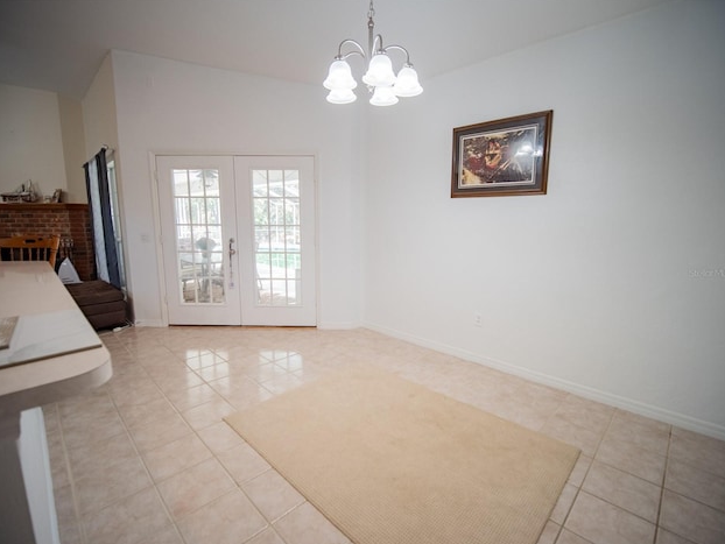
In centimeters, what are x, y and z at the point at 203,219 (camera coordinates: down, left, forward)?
(-58, 177, 389)

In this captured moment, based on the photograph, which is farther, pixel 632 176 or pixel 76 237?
pixel 76 237

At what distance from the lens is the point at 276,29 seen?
2.71m

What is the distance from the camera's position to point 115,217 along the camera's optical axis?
4.07m

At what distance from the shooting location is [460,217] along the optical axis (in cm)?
319

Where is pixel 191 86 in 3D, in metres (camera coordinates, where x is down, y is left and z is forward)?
(-1.90, 1.75, 3.58)

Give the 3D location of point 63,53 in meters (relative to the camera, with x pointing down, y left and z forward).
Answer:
(-2.16, 2.94, 3.43)

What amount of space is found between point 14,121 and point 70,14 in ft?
9.12

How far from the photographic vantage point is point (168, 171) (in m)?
3.76

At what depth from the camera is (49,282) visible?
174 cm

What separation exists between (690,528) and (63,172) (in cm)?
693

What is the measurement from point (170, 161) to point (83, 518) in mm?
3277

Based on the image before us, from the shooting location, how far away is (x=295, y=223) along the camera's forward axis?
13.0ft

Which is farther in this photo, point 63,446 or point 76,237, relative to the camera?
point 76,237

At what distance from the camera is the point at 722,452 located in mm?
2018

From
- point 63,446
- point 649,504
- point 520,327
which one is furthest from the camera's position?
point 520,327

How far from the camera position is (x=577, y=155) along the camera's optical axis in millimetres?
2503

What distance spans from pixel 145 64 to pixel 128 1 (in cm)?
114

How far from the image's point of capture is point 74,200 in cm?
489

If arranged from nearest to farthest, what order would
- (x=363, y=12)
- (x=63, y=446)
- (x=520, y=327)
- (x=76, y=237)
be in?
1. (x=63, y=446)
2. (x=363, y=12)
3. (x=520, y=327)
4. (x=76, y=237)

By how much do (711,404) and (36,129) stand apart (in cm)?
738

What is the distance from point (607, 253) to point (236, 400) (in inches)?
110

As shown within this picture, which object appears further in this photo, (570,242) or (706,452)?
(570,242)
